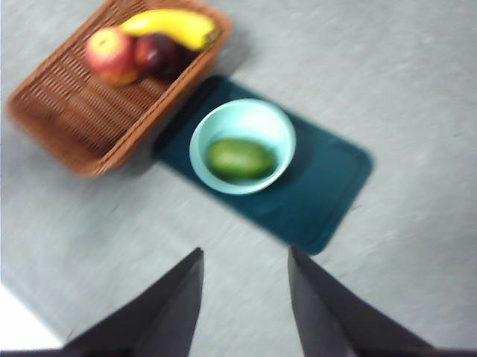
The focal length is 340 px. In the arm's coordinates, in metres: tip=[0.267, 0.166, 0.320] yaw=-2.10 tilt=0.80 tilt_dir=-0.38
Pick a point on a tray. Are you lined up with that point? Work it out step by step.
Tray: pixel (90, 123)
Going straight down, the gripper lands at: (281, 305)
Offset right in the picture ~ -0.268 m
Offset up in the picture ~ 0.249 m
Picture right, in the arm's axes = (cos(yaw), sin(yaw)) = (cos(-2.10), sin(-2.10)) = (-0.505, -0.863)
Picture up, in the arm's axes = (-sin(yaw), cos(yaw)) = (0.863, -0.505)
Move = offset right * picture right + offset up * picture up = -0.268 * (-0.505, -0.863) + 0.249 * (0.863, -0.505) = (0.350, 0.106) m
Goal = tip + move = (0.267, 0.166) + (0.350, 0.106) = (0.617, 0.272) m
Distance to move = sqrt(0.350**2 + 0.106**2) = 0.366 m
Lined up (within 0.02 m)? 0.366 >= 0.02, so no
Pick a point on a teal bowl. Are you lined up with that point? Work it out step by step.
Teal bowl: pixel (252, 119)
Going straight down, the gripper lands at: (281, 305)
Offset right in the picture ~ -0.027 m
Offset up in the picture ~ 0.220 m
Picture right, in the arm's axes = (cos(yaw), sin(yaw)) = (cos(-2.10), sin(-2.10)) = (-0.505, -0.863)
Picture up, in the arm's axes = (-sin(yaw), cos(yaw)) = (0.863, -0.505)
Move = offset right * picture right + offset up * picture up = -0.027 * (-0.505, -0.863) + 0.220 * (0.863, -0.505) = (0.203, -0.088) m
Goal = tip + move = (0.267, 0.166) + (0.203, -0.088) = (0.470, 0.078) m
Distance to move = sqrt(0.203**2 + (-0.088)**2) = 0.221 m
Lined up (within 0.02 m)? 0.221 >= 0.02, so no
